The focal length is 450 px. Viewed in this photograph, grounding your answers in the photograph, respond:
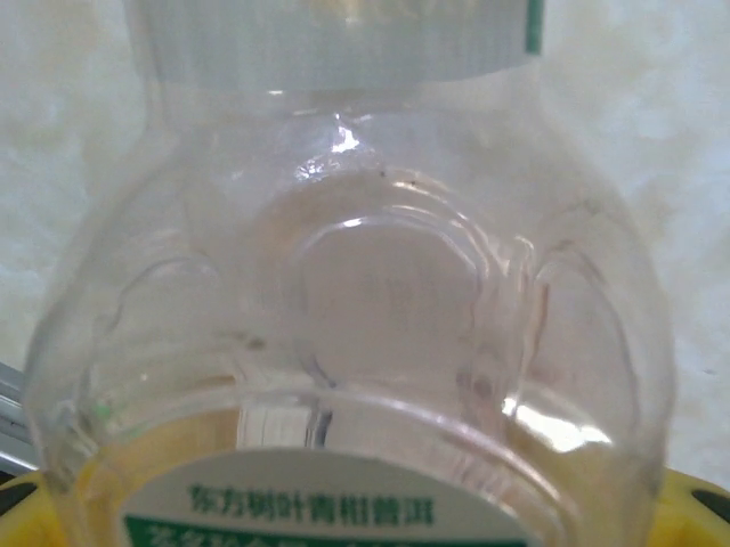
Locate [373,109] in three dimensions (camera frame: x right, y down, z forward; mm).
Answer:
(6, -62, 167)

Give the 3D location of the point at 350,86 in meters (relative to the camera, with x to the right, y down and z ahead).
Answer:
(-0.002, -0.069, 0.162)

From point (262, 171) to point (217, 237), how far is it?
0.031 metres

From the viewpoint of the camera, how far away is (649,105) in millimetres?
172

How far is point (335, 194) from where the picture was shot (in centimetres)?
17.3

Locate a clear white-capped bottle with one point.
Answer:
[342, 331]

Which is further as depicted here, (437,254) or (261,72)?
(437,254)

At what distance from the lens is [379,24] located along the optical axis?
155mm

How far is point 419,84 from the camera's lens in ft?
0.537

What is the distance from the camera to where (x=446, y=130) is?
0.171 metres

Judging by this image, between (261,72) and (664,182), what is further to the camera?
(664,182)

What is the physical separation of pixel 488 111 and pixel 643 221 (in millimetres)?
85

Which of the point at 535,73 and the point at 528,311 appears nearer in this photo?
the point at 535,73

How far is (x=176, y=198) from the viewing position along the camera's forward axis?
0.171 meters

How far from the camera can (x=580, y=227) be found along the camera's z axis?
18.7cm

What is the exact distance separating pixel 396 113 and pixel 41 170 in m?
0.132

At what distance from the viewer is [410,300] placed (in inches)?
7.34

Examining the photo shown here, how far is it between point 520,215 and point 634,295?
69mm
